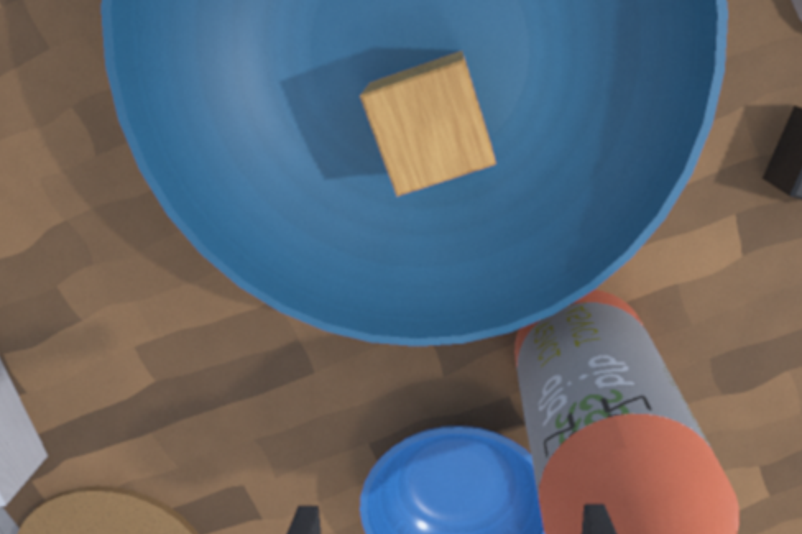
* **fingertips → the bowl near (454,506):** 0.195m
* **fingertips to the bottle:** 0.064m
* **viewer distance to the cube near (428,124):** 0.254m
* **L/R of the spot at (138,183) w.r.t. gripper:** left
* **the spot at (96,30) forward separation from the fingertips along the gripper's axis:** 0.161m
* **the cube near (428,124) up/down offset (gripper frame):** up: 0.066m
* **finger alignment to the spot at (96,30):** left: 0.130m, then up: 0.092m
